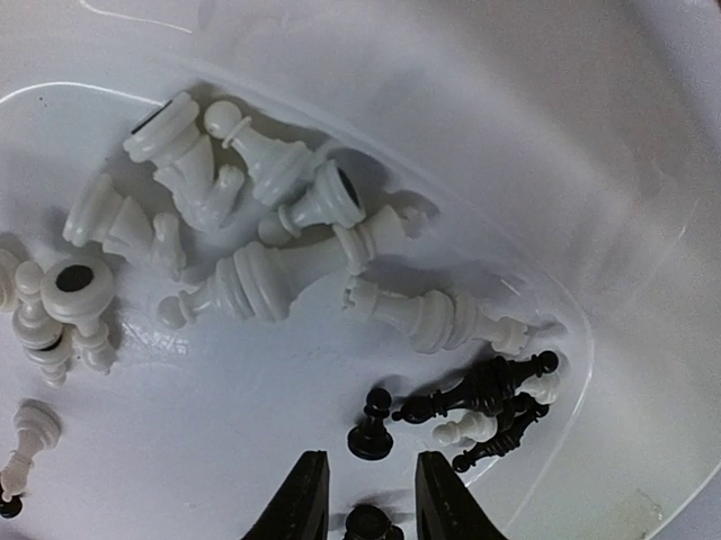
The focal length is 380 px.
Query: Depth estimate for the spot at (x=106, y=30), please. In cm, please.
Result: The depth is 5.9 centimeters.
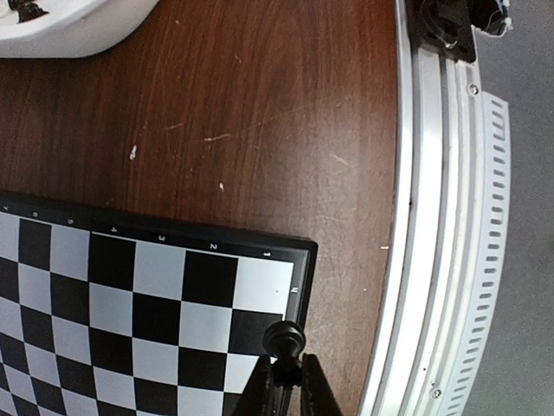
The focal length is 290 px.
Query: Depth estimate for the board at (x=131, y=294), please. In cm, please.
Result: The depth is 15.8 centimeters.
